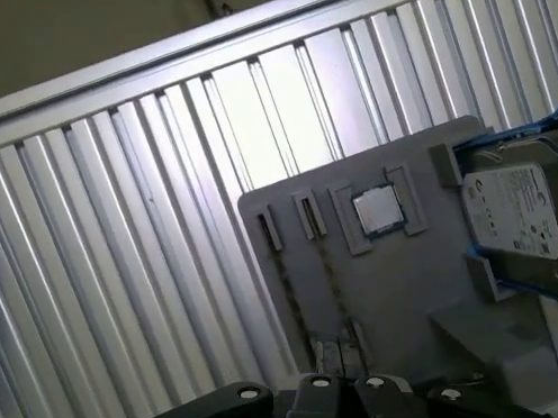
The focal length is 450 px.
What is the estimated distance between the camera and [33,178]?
0.374 meters

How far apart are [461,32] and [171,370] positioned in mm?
367

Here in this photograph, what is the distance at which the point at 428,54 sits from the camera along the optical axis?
1.178ft

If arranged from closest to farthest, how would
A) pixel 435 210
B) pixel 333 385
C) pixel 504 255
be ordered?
pixel 333 385
pixel 504 255
pixel 435 210

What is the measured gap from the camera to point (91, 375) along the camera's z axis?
1.222 feet

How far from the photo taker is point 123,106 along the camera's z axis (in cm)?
36.6

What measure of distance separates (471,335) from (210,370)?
0.210 meters

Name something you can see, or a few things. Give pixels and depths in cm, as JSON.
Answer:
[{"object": "holder", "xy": [395, 305], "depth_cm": 35.7}]

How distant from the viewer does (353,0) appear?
0.364 m

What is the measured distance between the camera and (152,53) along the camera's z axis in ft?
1.187

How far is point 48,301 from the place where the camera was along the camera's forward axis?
371 mm

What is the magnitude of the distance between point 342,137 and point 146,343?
235 mm

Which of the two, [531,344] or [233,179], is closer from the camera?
[531,344]

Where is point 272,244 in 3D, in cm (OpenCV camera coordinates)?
(-0.4, 2.7, 33.9)

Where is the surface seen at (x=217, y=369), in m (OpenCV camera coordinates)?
(-0.051, 0.134, 0.369)

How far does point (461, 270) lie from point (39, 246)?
1.134 ft

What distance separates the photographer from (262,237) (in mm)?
337

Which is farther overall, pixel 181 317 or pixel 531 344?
pixel 181 317
